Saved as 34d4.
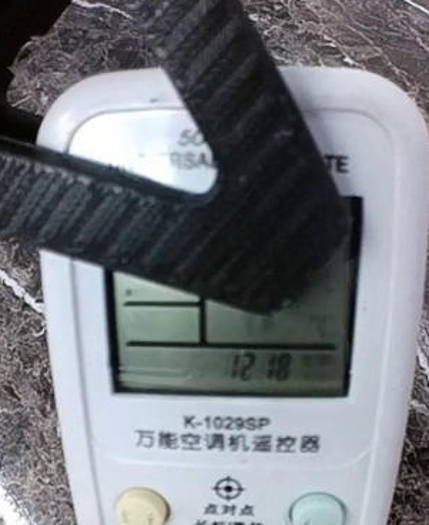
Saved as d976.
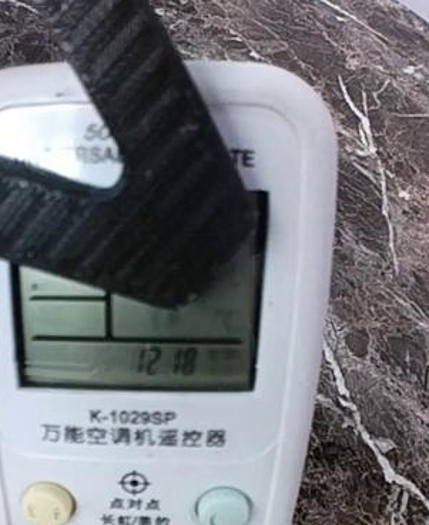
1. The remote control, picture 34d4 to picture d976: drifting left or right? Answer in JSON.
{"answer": "left"}
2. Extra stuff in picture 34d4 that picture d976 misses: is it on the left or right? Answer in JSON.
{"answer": "left"}
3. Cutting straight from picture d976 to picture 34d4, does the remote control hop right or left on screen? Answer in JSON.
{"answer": "right"}
